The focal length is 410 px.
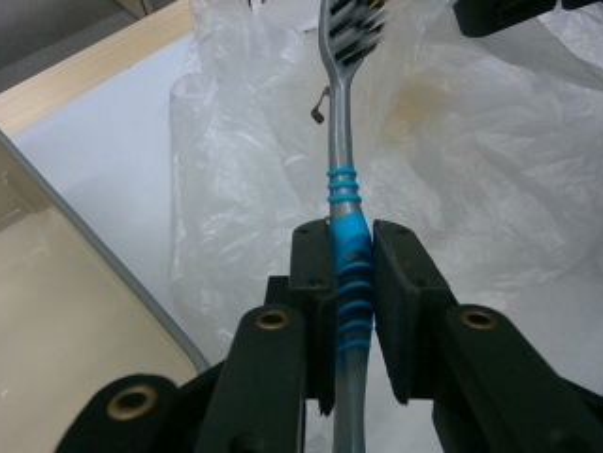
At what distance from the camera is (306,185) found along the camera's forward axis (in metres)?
0.320

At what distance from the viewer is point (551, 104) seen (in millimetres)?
355

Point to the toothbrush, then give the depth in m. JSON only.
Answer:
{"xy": [345, 189], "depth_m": 0.092}

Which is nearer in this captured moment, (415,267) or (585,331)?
(415,267)

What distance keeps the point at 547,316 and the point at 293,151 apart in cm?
21.8

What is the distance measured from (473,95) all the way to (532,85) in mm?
59

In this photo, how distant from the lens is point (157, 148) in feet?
1.158

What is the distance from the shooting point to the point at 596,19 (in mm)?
416

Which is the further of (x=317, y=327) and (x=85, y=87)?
(x=85, y=87)

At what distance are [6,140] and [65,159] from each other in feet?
0.380

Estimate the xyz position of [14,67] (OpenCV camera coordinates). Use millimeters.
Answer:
(-1095, -607, 1589)

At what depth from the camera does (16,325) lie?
0.888 feet

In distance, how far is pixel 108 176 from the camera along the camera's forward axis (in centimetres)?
34.0

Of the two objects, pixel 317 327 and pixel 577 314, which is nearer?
pixel 317 327

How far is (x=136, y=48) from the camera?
1.500 feet

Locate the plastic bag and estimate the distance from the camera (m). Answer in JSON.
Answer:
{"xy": [521, 170], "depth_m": 0.318}

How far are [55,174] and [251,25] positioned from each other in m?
0.203

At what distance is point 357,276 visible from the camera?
9.1 centimetres

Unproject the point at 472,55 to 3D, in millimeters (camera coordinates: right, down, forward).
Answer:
(164, -164, 386)
